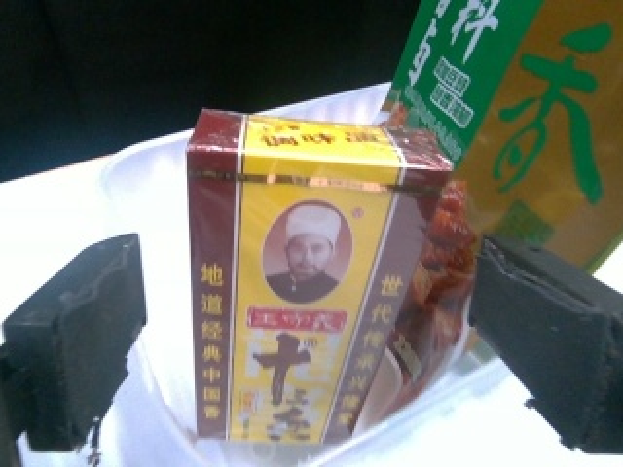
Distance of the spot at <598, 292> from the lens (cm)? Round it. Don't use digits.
Seven centimetres.
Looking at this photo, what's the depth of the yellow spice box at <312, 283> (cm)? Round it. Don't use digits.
Eleven centimetres.
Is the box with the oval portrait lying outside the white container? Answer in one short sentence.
No, it is in the white container.
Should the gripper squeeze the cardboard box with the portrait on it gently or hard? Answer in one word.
Gently
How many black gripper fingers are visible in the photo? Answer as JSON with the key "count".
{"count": 2}
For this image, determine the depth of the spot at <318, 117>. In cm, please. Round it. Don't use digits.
Twenty-three centimetres.
